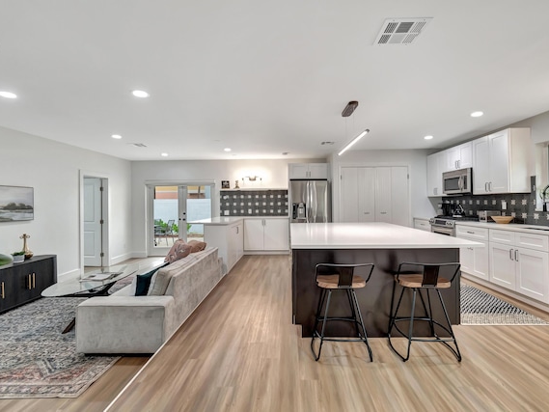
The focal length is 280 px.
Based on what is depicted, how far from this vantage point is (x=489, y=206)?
4.58 metres

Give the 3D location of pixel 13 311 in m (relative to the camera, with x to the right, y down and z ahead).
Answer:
(-3.17, 1.28, 3.62)

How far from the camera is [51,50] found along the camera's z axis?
6.83 feet

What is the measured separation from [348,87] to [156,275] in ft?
8.26

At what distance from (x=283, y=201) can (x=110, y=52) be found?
205 inches

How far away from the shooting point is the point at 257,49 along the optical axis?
205 centimetres

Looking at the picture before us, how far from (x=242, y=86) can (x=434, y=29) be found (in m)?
1.60

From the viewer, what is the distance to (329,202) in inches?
252

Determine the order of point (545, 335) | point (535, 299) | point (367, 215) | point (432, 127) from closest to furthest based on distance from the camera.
point (545, 335)
point (535, 299)
point (432, 127)
point (367, 215)

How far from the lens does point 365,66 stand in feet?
7.41

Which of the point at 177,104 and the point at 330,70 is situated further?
the point at 177,104

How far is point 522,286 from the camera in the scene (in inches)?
128

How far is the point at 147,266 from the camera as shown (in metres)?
3.97

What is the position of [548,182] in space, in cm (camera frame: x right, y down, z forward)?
(367, -31, 363)

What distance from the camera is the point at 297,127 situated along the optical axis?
412 cm

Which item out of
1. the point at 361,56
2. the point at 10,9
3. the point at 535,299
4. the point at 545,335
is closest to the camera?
the point at 10,9

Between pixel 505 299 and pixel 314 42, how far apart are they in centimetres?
381

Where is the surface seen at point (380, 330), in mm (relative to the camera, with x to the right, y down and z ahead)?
(968, 1129, 2537)

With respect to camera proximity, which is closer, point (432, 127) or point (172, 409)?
point (172, 409)

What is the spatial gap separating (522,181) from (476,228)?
848 mm

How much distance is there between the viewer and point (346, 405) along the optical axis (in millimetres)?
1720

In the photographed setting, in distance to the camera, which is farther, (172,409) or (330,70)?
(330,70)

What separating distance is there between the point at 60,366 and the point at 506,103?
5048 millimetres
